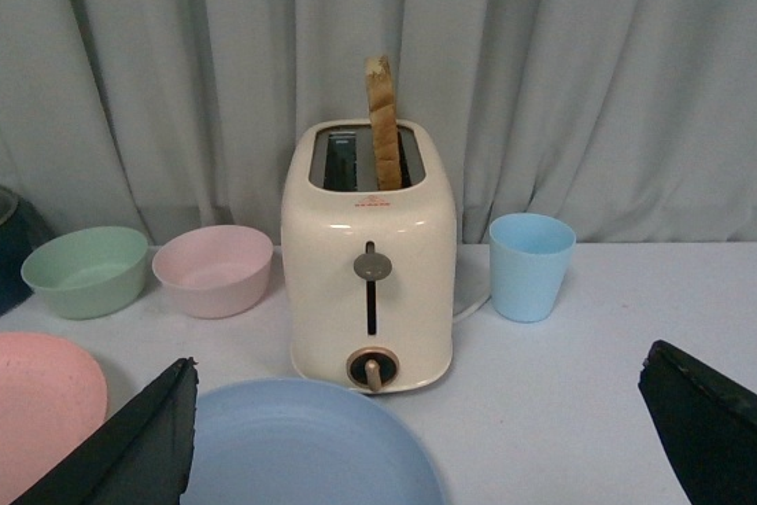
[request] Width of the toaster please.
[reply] It's about 12.3 cm across.
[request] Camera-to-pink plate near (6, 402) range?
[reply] Depth: 43.7 cm.
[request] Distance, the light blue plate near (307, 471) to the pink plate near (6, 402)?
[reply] Roughly 25.8 cm in a straight line.
